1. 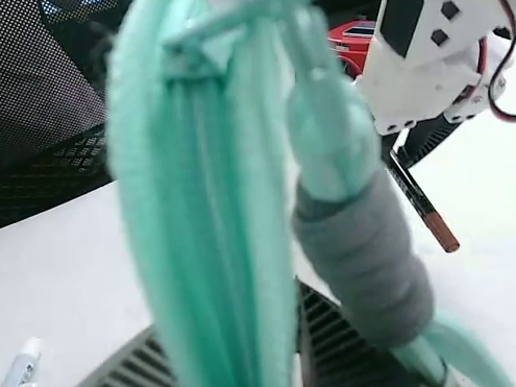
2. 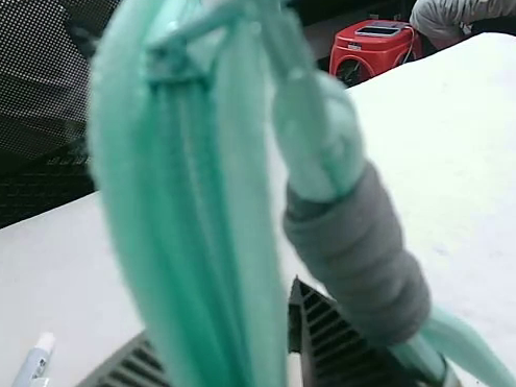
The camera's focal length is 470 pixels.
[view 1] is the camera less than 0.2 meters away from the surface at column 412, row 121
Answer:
no
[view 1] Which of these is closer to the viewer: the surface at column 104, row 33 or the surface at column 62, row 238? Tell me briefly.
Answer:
Closer: the surface at column 62, row 238
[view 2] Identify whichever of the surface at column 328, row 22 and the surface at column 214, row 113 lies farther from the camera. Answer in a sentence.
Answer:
The surface at column 328, row 22 is further.
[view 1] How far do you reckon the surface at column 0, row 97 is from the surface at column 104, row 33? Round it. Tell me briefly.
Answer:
Straight line: 0.17 meters.
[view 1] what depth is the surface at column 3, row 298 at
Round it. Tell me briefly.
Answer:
About 0.33 meters.
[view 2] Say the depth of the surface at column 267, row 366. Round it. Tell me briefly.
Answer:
Somewhere near 0.08 meters.
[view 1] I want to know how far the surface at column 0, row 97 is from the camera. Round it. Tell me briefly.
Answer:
Approximately 0.65 meters.
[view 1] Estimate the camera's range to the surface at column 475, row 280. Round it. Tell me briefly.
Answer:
Maybe 0.29 meters.
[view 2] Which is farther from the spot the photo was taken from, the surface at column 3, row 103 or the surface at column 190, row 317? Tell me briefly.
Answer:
the surface at column 3, row 103
